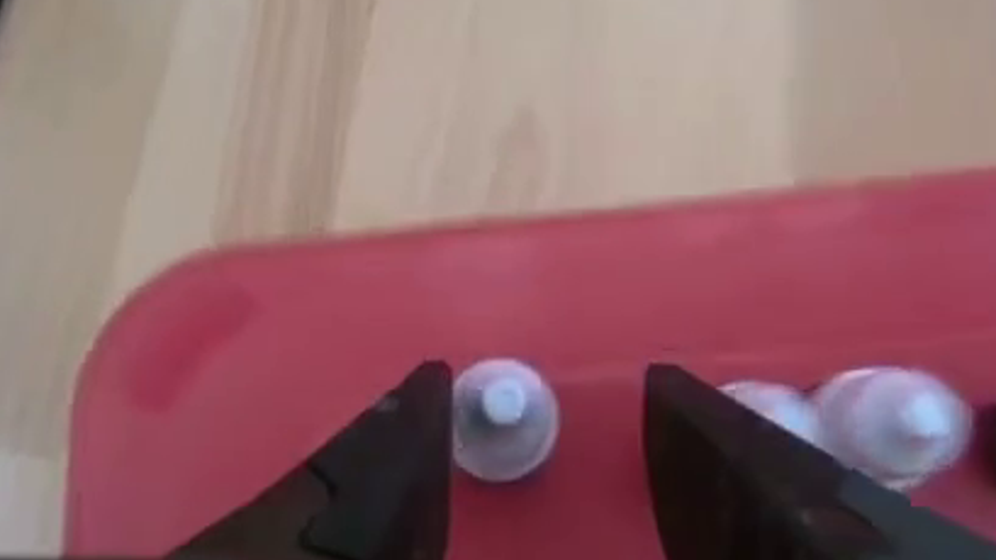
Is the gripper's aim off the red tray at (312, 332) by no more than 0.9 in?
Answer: no
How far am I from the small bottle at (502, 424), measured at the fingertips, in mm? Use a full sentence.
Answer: The separation between the fingertips and the small bottle at (502, 424) measures 11 mm.
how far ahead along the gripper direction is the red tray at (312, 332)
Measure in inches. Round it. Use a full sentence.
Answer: Projected onto the approach axis, the distance from the fingertips to the red tray at (312, 332) comes to 2 in.
